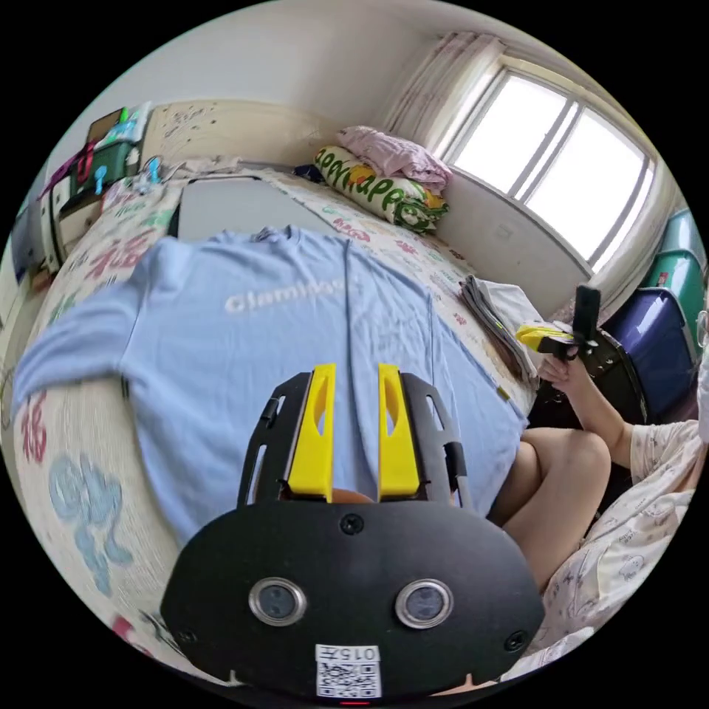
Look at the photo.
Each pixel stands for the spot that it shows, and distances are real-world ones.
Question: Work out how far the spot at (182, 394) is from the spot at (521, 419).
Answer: 67.7 centimeters

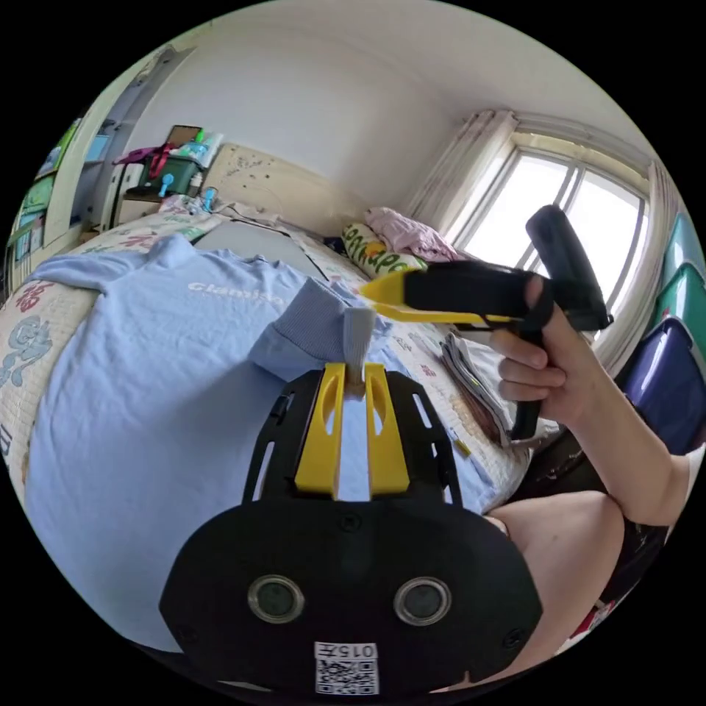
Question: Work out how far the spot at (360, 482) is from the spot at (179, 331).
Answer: 30.6 centimeters

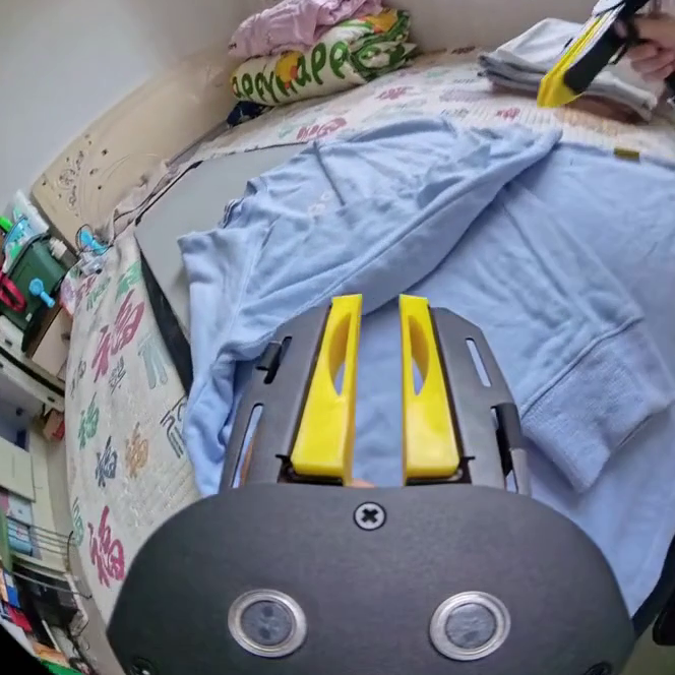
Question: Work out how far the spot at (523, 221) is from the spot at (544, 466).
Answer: 22.9 centimeters

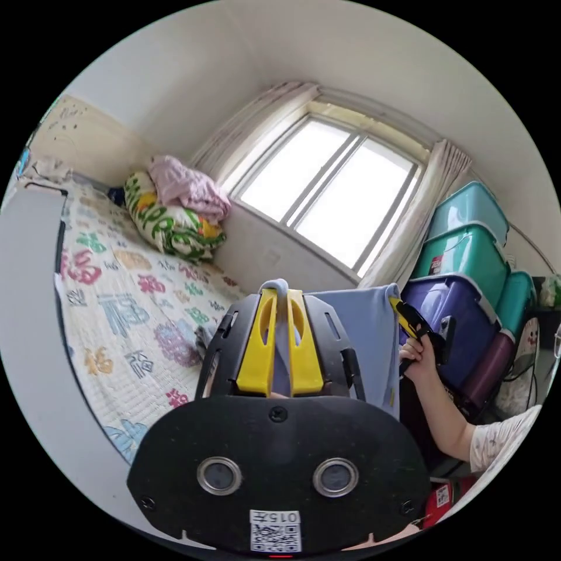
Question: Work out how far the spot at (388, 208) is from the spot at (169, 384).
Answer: 185.5 centimeters

